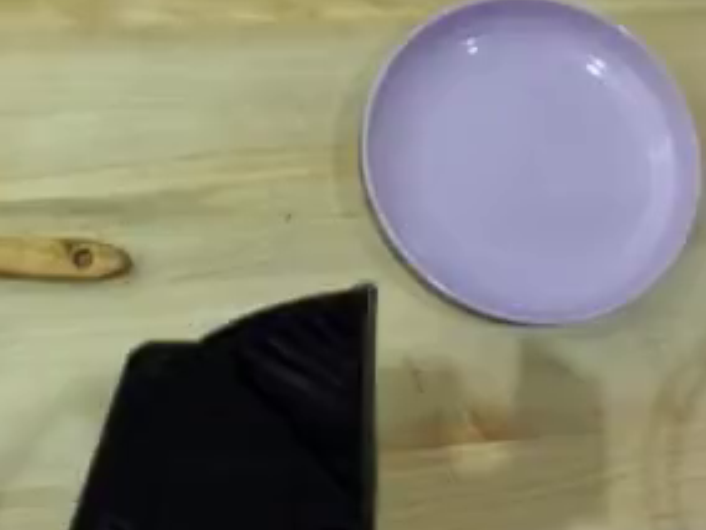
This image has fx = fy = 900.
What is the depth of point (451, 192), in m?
0.468
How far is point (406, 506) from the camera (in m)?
0.431
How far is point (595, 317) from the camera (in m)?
0.441
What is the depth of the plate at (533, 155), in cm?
47.1
